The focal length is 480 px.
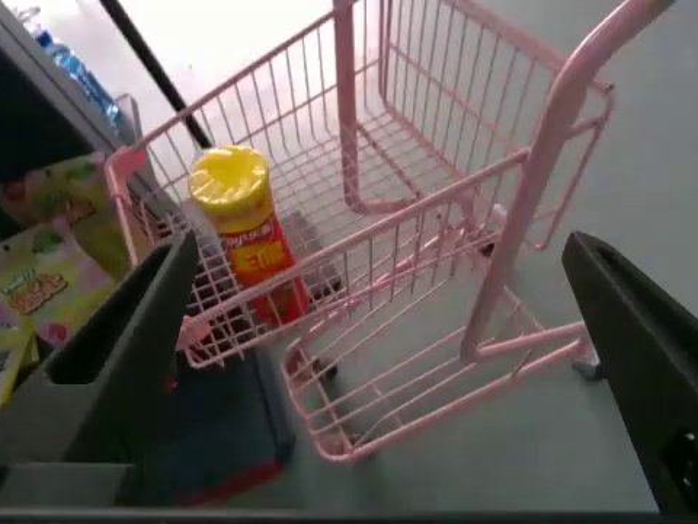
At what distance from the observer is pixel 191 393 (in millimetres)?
1055

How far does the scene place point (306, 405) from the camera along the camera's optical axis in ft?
3.524

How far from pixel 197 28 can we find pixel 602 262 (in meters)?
2.329

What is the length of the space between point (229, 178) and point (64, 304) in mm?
385

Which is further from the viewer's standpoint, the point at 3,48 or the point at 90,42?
the point at 90,42

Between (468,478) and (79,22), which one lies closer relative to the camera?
(468,478)

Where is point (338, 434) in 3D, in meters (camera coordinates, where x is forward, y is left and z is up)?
(0.962, 0.023, -0.349)

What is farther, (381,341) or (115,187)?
(381,341)

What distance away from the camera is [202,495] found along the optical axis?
95.0cm

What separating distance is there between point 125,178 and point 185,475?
2.136 feet

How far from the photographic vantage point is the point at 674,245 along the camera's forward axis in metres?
1.122

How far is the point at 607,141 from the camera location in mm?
1308

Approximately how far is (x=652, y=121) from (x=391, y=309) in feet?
2.929

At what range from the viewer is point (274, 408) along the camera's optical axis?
3.357 feet

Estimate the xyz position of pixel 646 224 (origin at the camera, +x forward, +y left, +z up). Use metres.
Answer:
(1.163, -0.715, 0.088)

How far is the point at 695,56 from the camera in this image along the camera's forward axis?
1408 millimetres

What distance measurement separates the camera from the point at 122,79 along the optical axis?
1.942 metres

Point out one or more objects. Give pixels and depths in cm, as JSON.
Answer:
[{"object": "chip can", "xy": [247, 237], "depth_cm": 42.6}]
